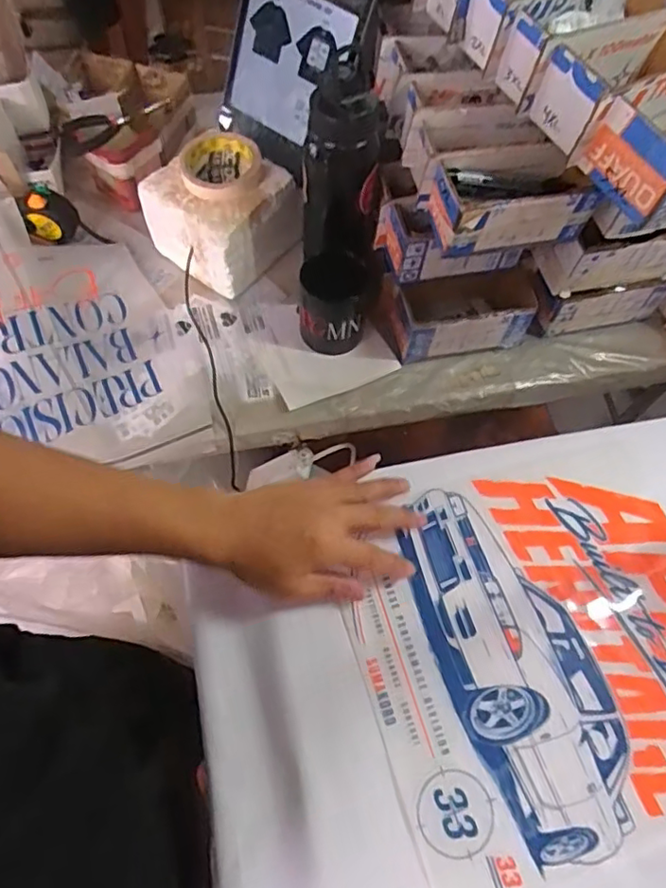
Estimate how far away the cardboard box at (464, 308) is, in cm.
73.4
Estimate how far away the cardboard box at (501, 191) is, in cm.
60.5
